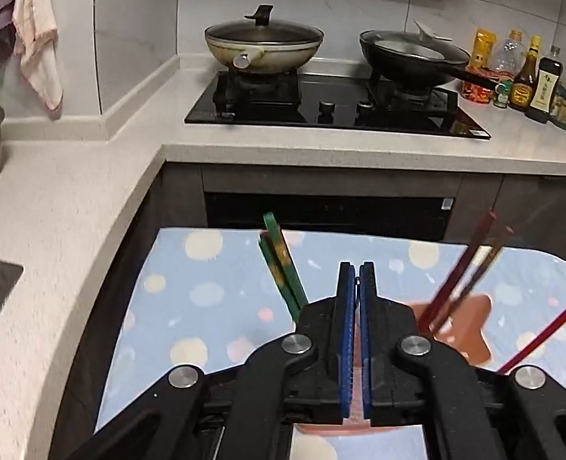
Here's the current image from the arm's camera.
Query: is the point at (493, 454) more distant from the lens than the point at (378, 47)
Return JSON.
Result: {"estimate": false}
Query: Who's farther from the camera here, the point at (177, 404) or the point at (218, 259)? Return JSON.
Result: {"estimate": "point at (218, 259)"}
Query: The point at (298, 347) to the point at (177, 404), how far (centimetres)? Return JSON.
Result: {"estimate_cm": 3.1}
